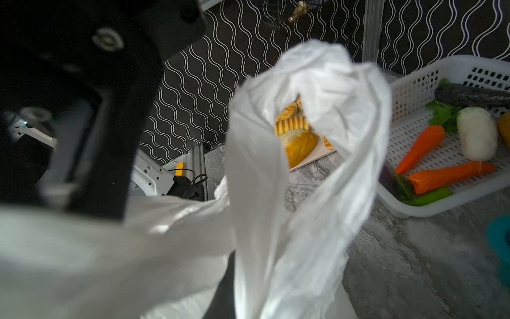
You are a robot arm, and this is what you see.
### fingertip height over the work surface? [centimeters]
31.2 cm

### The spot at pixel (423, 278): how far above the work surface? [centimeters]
0.0 cm

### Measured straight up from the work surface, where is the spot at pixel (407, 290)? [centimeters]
0.0 cm

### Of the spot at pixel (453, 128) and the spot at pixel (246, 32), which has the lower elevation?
the spot at pixel (453, 128)

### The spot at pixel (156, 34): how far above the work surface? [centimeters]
40.1 cm

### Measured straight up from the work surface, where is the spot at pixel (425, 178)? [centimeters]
4.2 cm

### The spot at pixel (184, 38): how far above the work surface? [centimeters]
39.5 cm

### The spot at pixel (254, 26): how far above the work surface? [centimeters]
26.8 cm

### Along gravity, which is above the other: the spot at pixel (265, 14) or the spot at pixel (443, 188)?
the spot at pixel (265, 14)

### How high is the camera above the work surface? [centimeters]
40.7 cm

